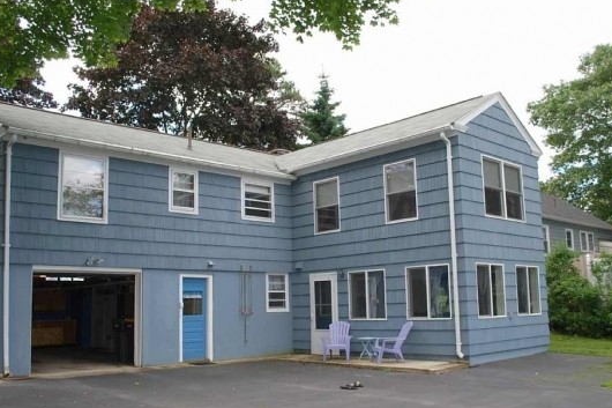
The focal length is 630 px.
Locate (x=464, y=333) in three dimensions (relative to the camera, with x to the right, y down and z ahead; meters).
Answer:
(3.37, 2.74, 13.24)

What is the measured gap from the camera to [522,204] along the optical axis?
15.9m

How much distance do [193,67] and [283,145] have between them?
5814 millimetres

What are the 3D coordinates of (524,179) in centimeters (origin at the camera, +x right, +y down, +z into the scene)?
(566, -63, 1618)

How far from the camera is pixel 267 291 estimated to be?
16.8 meters

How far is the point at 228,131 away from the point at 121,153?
16365 millimetres

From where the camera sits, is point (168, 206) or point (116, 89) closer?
point (168, 206)

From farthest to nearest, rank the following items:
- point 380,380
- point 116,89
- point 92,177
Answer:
point 116,89, point 92,177, point 380,380

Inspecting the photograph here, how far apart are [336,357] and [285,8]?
8635mm

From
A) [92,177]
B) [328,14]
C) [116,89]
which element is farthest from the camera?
[116,89]

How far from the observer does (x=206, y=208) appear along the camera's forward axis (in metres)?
15.7

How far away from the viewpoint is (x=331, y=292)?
1619 centimetres

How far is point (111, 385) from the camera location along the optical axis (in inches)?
445

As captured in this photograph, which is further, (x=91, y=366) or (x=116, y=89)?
(x=116, y=89)

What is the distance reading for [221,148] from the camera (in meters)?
18.8

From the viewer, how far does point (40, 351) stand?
1808 cm

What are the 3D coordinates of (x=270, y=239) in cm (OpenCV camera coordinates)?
(-96, 98, 1707)

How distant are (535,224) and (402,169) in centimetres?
415

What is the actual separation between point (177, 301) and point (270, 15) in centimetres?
753

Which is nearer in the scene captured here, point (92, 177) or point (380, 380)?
point (380, 380)

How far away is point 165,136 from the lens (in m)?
17.7

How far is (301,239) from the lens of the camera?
17.3m

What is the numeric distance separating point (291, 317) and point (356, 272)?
103 inches
